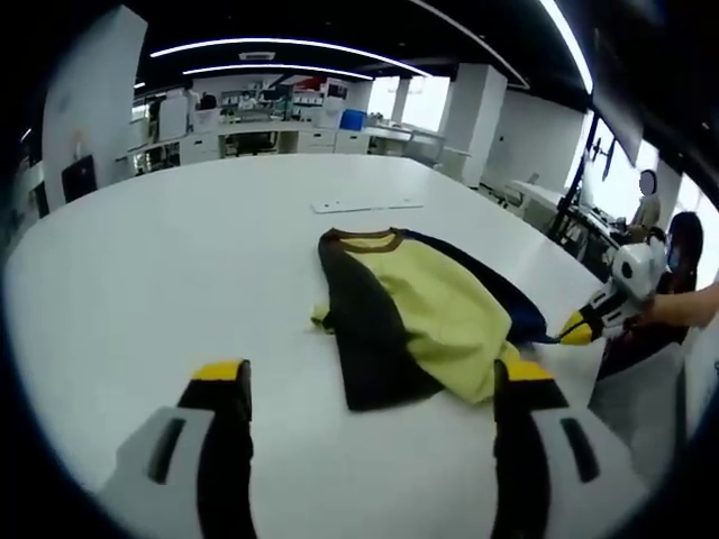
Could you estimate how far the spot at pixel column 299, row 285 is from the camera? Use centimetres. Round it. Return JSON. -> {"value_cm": 30}
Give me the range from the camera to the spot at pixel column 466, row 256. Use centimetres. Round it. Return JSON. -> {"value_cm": 37}
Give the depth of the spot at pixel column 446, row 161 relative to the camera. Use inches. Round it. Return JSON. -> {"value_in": 142}
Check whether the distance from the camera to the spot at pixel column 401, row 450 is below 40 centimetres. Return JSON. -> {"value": true}
